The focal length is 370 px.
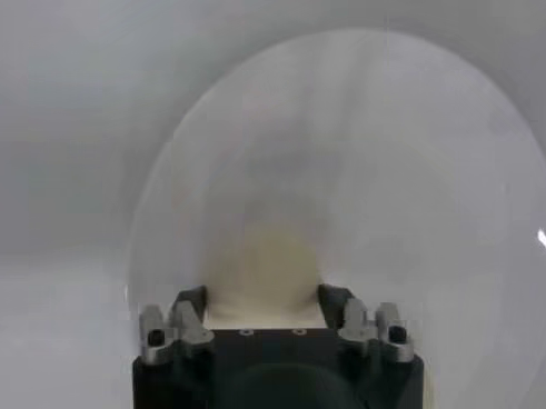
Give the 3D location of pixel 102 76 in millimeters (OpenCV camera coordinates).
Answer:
(-102, -77, 213)

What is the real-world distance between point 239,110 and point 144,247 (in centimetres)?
10.0

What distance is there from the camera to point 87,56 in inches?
8.26

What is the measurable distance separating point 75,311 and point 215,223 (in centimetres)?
10.1

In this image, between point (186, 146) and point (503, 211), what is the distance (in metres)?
0.241

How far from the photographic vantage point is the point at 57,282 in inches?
8.26

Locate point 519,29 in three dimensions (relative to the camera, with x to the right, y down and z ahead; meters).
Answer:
(0.189, -0.134, 0.295)

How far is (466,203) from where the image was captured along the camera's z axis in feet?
0.928

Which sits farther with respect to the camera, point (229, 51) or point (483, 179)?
point (483, 179)

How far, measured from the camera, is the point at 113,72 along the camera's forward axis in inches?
8.44

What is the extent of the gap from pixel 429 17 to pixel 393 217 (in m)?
0.147

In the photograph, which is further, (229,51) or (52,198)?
(229,51)

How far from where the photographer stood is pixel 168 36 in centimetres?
22.2

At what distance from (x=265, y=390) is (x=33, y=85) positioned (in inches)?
8.09

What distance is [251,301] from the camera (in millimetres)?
234

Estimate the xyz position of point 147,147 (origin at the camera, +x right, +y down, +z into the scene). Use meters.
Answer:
(-0.078, -0.035, 0.222)

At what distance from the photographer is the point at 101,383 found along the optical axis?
0.219m

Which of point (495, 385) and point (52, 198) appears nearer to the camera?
point (52, 198)

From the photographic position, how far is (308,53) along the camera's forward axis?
226 millimetres

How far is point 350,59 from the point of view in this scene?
0.236 meters

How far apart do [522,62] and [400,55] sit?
0.123 metres
